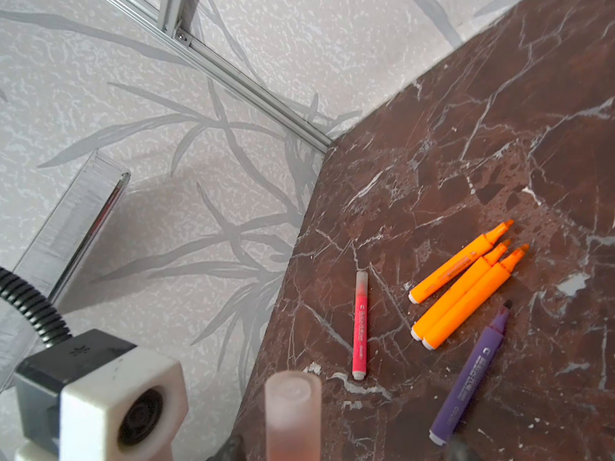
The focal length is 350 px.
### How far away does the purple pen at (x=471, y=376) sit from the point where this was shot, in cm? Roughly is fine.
26 centimetres

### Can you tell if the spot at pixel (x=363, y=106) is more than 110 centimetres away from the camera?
nope

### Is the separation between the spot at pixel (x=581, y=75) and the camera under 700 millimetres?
yep

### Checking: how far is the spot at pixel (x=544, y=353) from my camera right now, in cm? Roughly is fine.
23 centimetres

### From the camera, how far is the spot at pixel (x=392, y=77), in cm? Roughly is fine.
65 centimetres

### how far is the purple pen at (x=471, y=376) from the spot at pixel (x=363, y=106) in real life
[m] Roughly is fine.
0.60 metres

